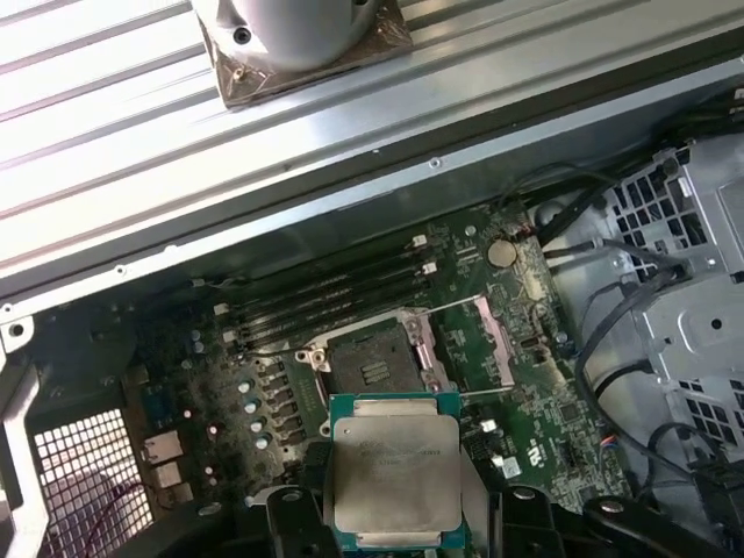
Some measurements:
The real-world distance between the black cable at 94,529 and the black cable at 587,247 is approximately 0.365 m.
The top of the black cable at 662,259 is 0.060 m above the table.
